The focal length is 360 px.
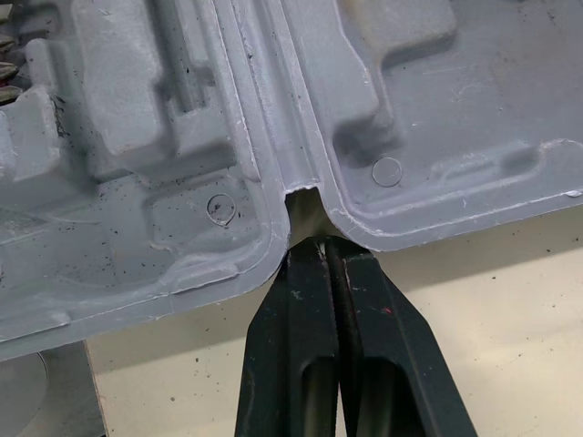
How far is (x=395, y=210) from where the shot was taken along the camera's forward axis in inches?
3.24

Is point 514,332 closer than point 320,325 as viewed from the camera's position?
No

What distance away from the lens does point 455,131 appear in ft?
0.301

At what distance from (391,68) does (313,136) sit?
0.101 feet

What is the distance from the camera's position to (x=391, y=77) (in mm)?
93

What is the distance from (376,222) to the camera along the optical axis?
80mm

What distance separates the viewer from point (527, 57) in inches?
3.68

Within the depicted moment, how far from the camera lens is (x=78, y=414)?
95 millimetres

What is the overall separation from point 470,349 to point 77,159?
0.380ft

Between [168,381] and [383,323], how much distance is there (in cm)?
6.5

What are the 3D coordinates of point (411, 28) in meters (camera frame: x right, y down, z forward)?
(0.031, -0.050, 0.092)

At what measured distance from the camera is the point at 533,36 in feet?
0.308

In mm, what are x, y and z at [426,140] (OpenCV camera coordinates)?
(35, -21, 92)

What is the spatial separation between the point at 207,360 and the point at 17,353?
0.043 m

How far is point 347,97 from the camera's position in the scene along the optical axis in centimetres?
8.7

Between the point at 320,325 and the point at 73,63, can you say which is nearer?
the point at 320,325

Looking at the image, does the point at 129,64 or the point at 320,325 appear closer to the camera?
the point at 320,325

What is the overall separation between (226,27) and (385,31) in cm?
4.1

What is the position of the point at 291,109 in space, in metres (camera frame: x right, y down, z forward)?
(0.000, -0.026, 0.083)

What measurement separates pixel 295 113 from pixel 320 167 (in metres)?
0.014

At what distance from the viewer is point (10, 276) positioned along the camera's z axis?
95 mm
